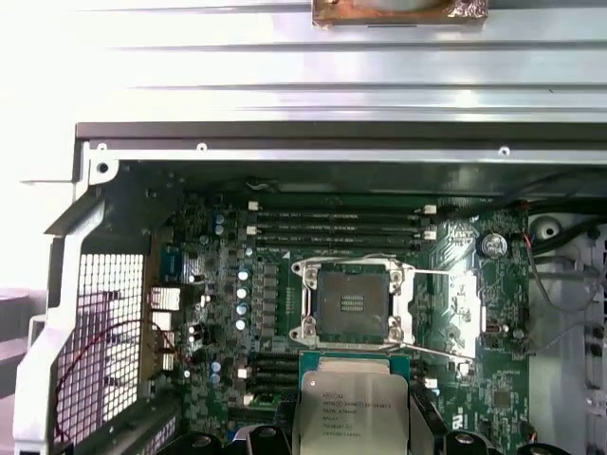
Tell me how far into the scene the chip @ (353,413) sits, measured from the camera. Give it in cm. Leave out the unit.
14
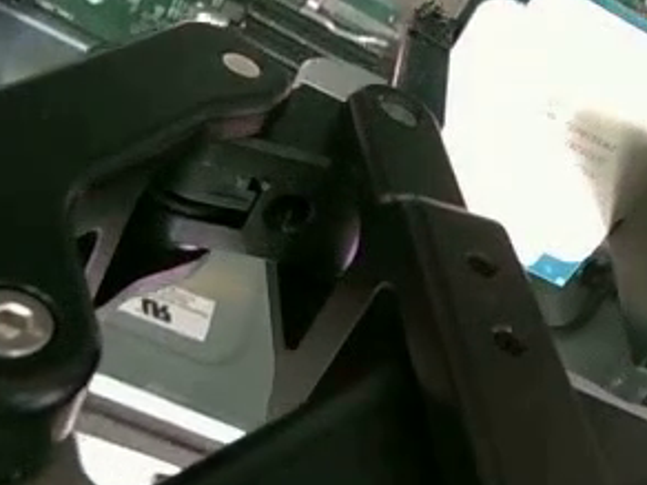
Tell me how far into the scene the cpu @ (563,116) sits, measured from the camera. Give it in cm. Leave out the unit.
14
